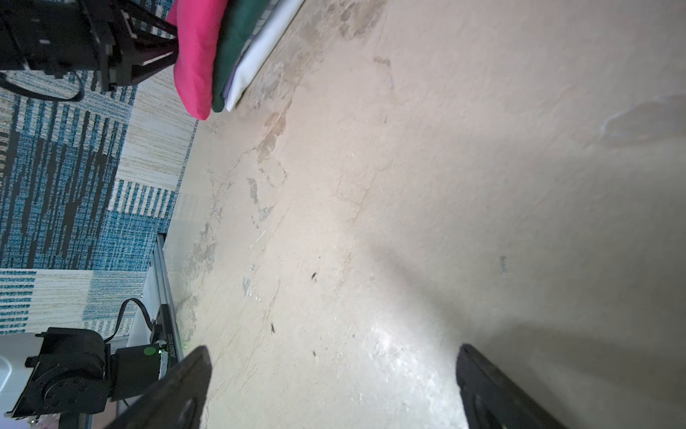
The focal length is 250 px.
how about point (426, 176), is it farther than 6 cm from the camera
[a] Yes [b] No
a
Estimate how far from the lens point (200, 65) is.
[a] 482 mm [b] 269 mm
b
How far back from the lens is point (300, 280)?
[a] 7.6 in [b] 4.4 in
a
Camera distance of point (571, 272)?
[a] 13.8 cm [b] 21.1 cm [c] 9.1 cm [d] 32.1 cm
c
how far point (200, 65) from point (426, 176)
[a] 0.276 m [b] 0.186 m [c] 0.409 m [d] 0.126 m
a
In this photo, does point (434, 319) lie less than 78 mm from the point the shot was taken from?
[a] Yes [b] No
b
